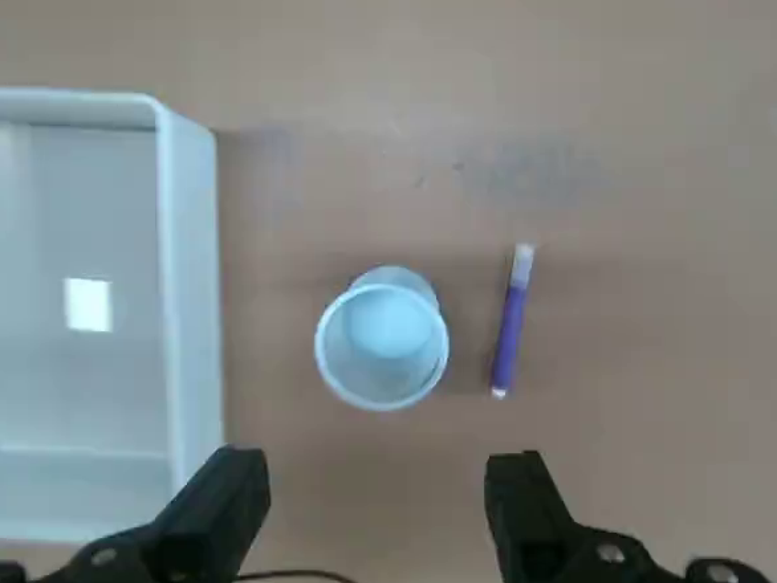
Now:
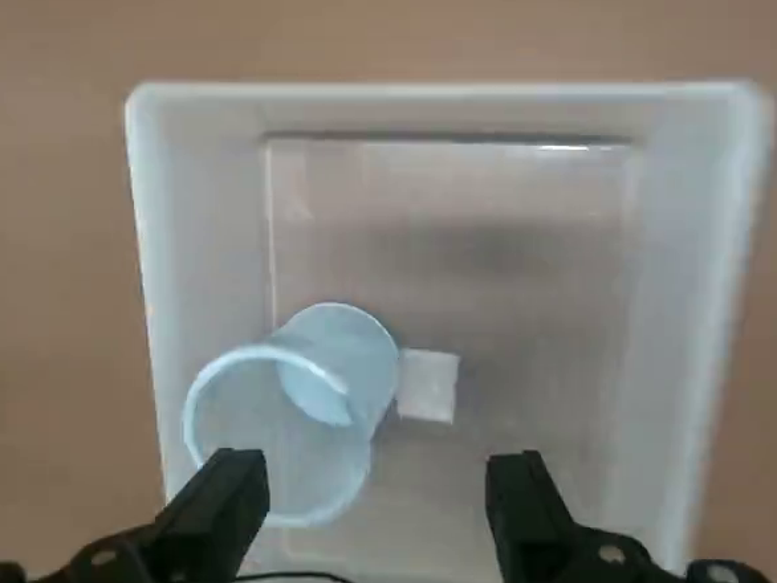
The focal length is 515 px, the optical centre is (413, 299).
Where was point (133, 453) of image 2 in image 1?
out of view
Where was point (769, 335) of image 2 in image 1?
[309, 265]
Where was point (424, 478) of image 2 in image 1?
[95, 376]
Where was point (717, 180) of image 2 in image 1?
[171, 152]
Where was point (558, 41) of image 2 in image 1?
[151, 66]
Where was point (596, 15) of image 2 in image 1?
[172, 50]
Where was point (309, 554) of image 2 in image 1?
[15, 444]
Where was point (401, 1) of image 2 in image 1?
[41, 32]
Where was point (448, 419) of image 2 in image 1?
[107, 330]
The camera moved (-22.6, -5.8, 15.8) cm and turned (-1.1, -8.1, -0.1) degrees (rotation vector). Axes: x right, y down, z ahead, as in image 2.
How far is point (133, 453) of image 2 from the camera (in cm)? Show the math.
In image 1: out of view, so can't triangulate
Estimated depth ≈ 37.1 cm
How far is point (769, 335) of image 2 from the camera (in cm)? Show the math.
In image 1: (309, 265)
Lens distortion: small
Without the rotation = (309, 265) rotated by (1.1, 8.1, 0.1) degrees = (383, 256)
Disparity in x = 383 - 769 = -386 px
Pixels from centre = 383 - 413 = -30 px
Depth = (focal length * move right - pixels from centre * move ahead) / disparity = (515 * (-22.6) - (-30) * 15.8) / (-386) = (-11639 - (-474)) / (-386) = -11165 / (-386) = 28.9 cm
